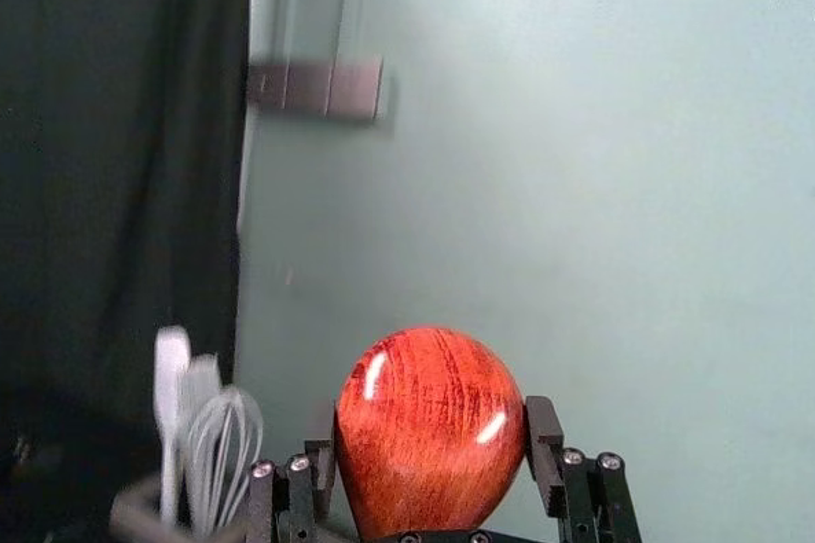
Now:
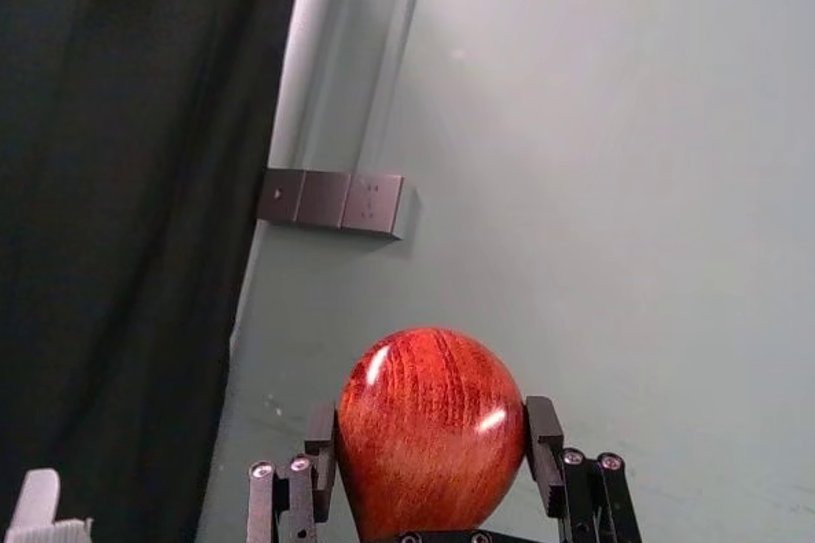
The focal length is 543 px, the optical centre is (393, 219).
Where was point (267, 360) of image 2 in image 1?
[272, 237]
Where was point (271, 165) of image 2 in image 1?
[253, 52]
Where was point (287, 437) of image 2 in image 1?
[299, 299]
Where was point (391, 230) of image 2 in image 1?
[373, 117]
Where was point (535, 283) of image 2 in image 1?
[504, 156]
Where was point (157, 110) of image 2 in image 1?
[137, 13]
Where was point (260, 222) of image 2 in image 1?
[249, 112]
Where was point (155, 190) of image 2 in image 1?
[149, 92]
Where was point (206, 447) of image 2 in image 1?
[229, 313]
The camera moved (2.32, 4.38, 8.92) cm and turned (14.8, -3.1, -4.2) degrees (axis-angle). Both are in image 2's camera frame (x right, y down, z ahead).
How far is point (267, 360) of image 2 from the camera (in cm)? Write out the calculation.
In image 1: (272, 237)
Lens distortion: small
With the camera's turn undone = (272, 237) rotated by (-14.8, 3.1, 4.2) degrees = (292, 372)
Parallax in x = 292 - 267 = 25 px
Pixels from centre = 292 - 393 = -101 px
Depth = (focal length × move right - pixels from centre × move ahead) / parallax = (543 × 2.32 - (-101) × 8.92) / 25 = (1259.76 - (-900.92)) / 25 = 2160.68 / 25 = 86.4 cm
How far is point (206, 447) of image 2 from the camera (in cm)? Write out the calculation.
In image 1: (229, 313)
Lens distortion: small
With the camera's turn undone = (229, 313) rotated by (-14.8, 3.1, 4.2) degrees = (237, 452)
Parallax in x = 237 - 206 = 31 px
Pixels from centre = 237 - 393 = -156 px
Depth = (focal length × move right - pixels from centre × move ahead) / parallax = (543 × 2.32 - (-156) × 8.92) / 31 = (1259.76 - (-1391.52)) / 31 = 2651.28 / 31 = 85.5 cm
